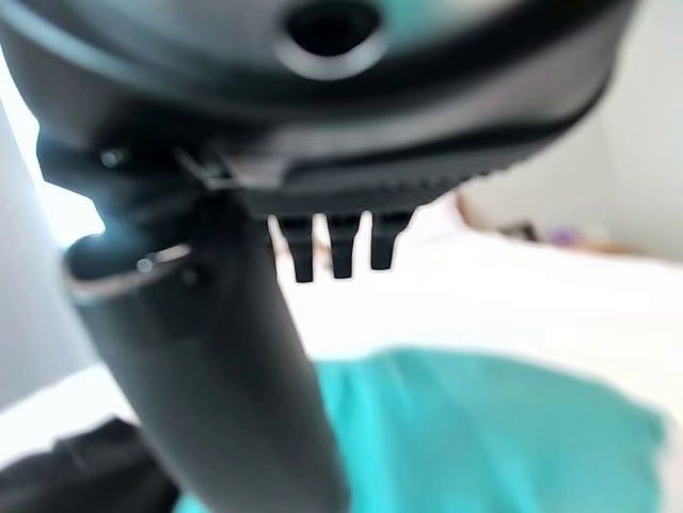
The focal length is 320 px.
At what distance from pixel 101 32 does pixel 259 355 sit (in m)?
0.061

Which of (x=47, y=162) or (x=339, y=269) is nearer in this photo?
(x=47, y=162)

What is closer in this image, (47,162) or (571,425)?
(47,162)

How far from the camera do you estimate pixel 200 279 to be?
0.201 feet

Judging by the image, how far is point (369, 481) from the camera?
0.178m

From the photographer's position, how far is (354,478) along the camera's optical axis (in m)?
0.182

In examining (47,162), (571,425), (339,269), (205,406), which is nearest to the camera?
(47,162)

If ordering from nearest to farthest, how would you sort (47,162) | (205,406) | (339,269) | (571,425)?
(47,162)
(205,406)
(339,269)
(571,425)

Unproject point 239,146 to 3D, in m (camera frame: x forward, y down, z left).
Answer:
(0.050, -0.019, 0.016)

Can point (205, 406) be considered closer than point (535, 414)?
Yes

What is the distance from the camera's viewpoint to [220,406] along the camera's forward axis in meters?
0.073

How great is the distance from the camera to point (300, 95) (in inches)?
1.70

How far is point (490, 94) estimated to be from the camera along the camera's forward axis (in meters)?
0.044

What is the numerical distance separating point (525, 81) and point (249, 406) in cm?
8.1

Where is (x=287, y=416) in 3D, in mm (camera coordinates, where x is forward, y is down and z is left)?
(83, 38, 14)

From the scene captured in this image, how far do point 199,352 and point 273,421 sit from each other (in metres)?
0.029

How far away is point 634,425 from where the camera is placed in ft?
0.592

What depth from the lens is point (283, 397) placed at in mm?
81

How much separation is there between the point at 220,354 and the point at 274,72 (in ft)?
0.176

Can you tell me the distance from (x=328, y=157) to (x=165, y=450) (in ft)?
0.262

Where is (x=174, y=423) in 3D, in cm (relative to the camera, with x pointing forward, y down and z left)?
(7.4, 3.5, 3.8)

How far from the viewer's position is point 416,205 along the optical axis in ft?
0.263
